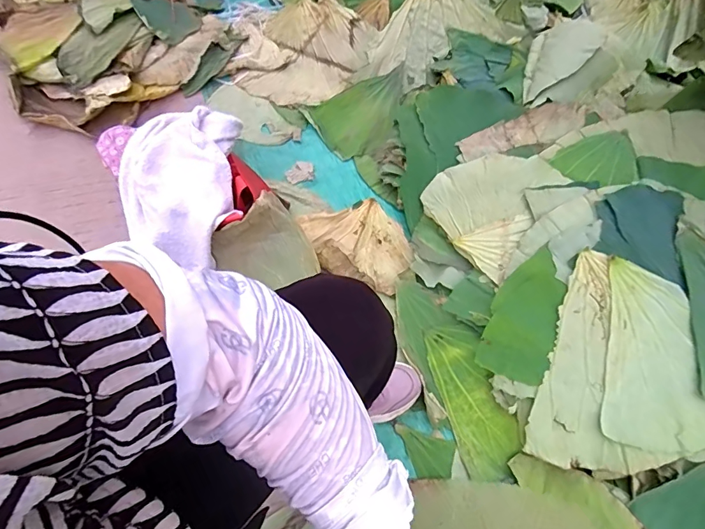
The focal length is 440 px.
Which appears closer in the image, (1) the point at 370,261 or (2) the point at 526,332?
(2) the point at 526,332

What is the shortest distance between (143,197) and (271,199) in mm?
194

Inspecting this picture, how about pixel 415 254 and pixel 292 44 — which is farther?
pixel 292 44

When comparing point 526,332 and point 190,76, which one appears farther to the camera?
point 190,76

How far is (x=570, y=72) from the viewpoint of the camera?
870 millimetres

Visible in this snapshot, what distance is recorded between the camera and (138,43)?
3.484 ft

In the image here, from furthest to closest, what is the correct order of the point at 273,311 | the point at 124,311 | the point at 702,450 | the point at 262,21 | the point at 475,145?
the point at 262,21 → the point at 475,145 → the point at 702,450 → the point at 273,311 → the point at 124,311

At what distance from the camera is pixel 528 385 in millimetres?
688

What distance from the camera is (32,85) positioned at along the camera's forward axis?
39.60 inches

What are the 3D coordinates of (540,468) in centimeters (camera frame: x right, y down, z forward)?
(29.4, 31.8, 68.4)

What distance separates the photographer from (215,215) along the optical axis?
0.657m

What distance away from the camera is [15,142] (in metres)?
1.016

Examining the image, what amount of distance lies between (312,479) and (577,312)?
1.903 feet

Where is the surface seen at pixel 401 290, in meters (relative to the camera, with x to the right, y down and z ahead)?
(0.094, 0.050, 0.837)

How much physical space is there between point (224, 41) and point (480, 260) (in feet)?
2.786

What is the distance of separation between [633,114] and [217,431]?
0.947m

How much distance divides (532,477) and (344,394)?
53.5 cm

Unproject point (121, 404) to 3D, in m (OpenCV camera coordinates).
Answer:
(-0.094, 0.057, 0.179)

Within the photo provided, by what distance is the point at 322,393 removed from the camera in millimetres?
271

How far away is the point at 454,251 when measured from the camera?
0.856 meters

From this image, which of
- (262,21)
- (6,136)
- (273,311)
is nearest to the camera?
(273,311)

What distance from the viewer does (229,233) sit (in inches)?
26.97

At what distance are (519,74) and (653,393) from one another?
707 millimetres
